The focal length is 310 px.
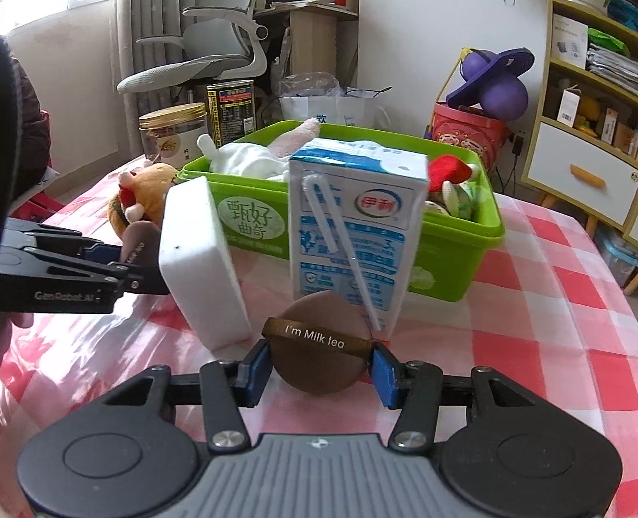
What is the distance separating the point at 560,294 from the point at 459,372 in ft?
0.50

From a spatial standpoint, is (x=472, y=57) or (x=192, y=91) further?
(x=192, y=91)

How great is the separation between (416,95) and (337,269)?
1.25 metres

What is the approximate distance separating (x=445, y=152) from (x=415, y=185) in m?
0.25

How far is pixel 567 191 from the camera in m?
0.69

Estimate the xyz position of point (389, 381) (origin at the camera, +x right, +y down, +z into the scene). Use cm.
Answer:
(2.4, 4.1, 9.6)

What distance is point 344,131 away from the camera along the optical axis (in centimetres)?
35.5

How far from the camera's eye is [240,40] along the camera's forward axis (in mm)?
935

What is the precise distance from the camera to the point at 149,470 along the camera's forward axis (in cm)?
4.0

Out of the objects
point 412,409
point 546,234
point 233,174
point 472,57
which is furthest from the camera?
point 472,57

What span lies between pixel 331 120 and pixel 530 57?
0.74 m

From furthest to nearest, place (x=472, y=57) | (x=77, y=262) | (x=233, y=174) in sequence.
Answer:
(x=472, y=57) → (x=233, y=174) → (x=77, y=262)

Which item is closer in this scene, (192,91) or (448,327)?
(448,327)

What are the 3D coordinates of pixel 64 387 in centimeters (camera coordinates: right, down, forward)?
(-16.6, 8.0, 13.6)

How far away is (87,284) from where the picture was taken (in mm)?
119

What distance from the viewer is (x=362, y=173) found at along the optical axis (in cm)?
12.9

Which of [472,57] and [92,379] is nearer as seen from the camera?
[92,379]

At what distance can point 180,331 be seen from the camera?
0.18 meters

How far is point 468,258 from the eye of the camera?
0.18 meters

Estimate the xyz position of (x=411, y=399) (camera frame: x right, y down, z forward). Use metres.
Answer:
(0.024, 0.036, 0.072)

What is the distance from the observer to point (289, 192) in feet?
0.47

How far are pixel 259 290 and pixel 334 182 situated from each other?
0.11 meters

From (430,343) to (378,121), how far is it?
114.5cm
